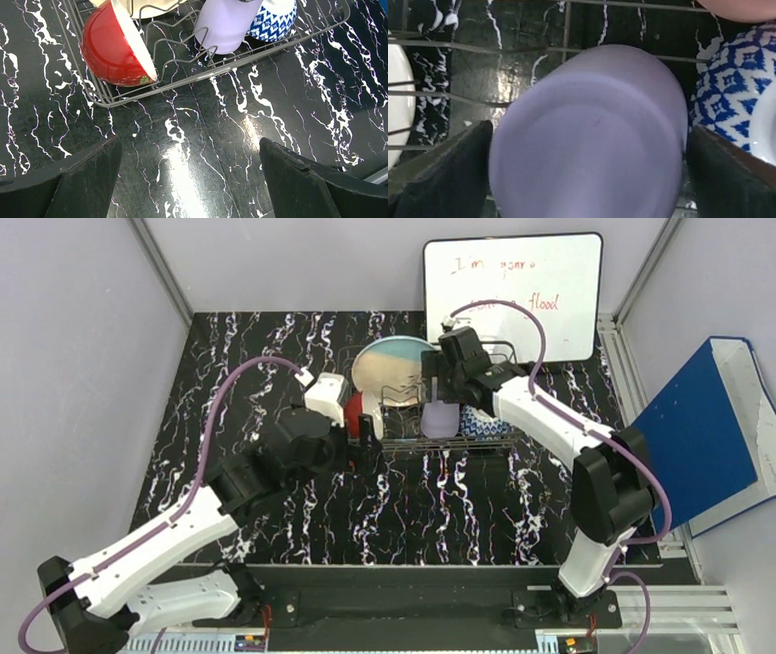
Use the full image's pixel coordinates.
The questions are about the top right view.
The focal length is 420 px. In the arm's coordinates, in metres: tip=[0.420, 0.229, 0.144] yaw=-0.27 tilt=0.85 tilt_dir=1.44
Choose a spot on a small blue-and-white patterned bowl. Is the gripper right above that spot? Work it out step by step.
Small blue-and-white patterned bowl: pixel (725, 85)
Spot straight below the gripper: (586, 132)
Offset right in the image ≈ 0.061 m
Offset up in the image ≈ 0.013 m
Image right, in the arm's axes = (cos(yaw), sin(yaw)) = (cos(-0.27), sin(-0.27)) = (0.964, -0.267)
Image up, in the arm's axes = (-sin(yaw), cos(yaw)) = (0.267, 0.964)
Move = offset right * image right + offset up * image up = 0.061 * (0.964, -0.267) + 0.013 * (0.267, 0.964) = (0.062, -0.004) m
Goal = tip + move = (0.420, 0.229) + (0.062, -0.004) = (0.482, 0.225) m
Distance to move = sqrt(0.062^2 + (-0.004)^2) = 0.062 m
Lined up (within 0.02 m)? 0.062 >= 0.02, so no
